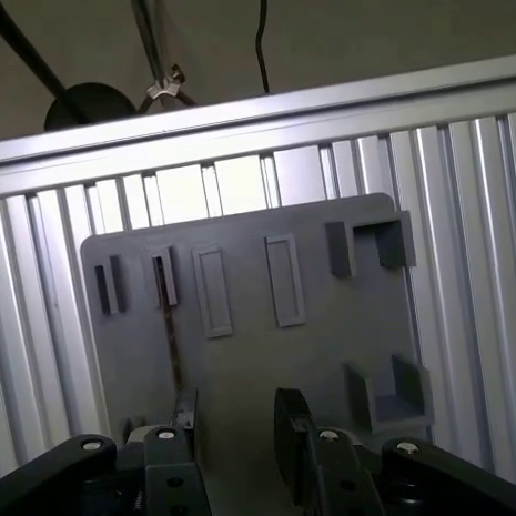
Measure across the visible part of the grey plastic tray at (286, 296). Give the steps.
Physical span ≈ 20.7 cm
Opposite edges: (104, 389), (413, 343)
Span in pixels = √((413 - 104)² + (389 - 343)²) = 312 px
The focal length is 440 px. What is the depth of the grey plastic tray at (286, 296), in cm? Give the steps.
Depth = focal length · physical span / span in pixels = 440 · 20.7 / 312 = 29.2 cm
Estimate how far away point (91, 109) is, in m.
1.023
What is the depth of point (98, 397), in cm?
29.7
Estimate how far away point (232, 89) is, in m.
1.048
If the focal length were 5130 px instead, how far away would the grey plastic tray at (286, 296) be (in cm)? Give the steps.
Depth = focal length · physical span / span in pixels = 5130 · 20.7 / 312 = 340.4 cm
